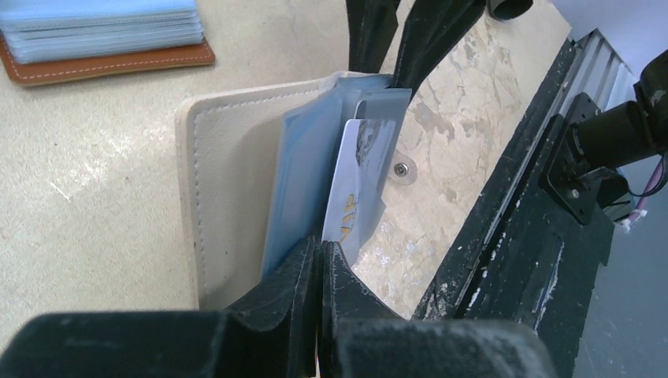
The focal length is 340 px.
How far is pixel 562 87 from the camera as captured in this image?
45.1 centimetres

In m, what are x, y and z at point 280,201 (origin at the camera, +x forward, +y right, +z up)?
(0.104, -0.018, -0.003)

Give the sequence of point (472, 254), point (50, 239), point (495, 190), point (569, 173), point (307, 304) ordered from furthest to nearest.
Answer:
1. point (569, 173)
2. point (495, 190)
3. point (472, 254)
4. point (50, 239)
5. point (307, 304)

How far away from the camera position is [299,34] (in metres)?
0.27

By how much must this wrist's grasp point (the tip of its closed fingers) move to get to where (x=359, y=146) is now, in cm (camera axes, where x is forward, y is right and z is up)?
(-1.3, 1.6, 4.2)

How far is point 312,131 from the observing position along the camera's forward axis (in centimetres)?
11.2

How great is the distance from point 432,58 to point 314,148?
0.331 feet

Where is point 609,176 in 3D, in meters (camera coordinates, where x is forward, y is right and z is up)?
(0.387, 0.313, 0.016)

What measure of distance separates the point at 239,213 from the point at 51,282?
122 mm

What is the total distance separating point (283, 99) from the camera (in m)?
0.10

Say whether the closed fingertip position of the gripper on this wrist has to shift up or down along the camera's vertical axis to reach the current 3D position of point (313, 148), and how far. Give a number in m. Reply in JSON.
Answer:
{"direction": "up", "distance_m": 0.039}

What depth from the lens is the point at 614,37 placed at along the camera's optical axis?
550 mm

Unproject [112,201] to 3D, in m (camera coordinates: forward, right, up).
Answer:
(0.174, -0.117, -0.005)

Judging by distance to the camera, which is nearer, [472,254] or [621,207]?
[472,254]

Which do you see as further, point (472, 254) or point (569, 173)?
point (569, 173)

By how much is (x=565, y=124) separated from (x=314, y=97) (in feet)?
1.32

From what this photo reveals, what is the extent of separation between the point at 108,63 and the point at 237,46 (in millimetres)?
83

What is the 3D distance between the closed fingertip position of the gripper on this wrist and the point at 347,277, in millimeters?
52

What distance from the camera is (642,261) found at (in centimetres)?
38.3

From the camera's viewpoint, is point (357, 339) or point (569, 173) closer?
point (357, 339)

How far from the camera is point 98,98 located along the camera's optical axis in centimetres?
18.6

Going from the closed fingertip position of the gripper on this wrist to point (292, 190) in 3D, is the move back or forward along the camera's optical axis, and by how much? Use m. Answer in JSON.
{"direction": "back", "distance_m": 0.039}

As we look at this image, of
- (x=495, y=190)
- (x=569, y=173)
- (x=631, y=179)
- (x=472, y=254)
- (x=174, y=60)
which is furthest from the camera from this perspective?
(x=631, y=179)

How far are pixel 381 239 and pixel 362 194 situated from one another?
0.10 m

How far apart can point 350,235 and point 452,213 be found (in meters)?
0.15

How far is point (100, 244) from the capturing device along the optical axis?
0.17m

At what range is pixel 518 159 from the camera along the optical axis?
0.35 metres
